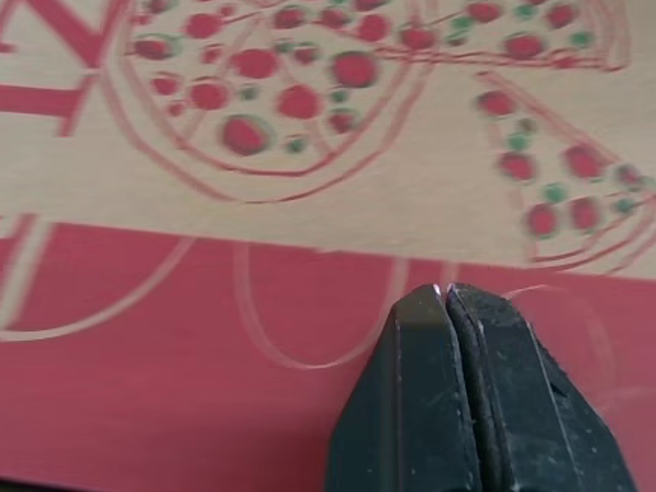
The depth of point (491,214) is 11.3 cm.
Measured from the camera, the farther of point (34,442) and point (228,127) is point (228,127).
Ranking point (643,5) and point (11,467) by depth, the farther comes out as point (643,5).
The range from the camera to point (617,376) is 9.6 cm.
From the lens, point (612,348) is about 9.8 cm away.
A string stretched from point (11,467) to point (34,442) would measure 0.5 cm.
